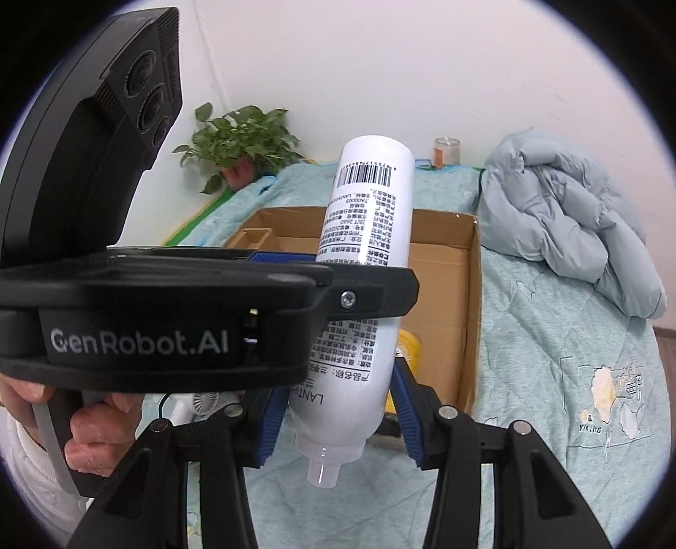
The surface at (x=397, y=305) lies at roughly 0.09 m from the camera.
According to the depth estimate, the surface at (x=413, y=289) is 0.10 m from the camera.
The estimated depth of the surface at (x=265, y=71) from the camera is 0.77 m.
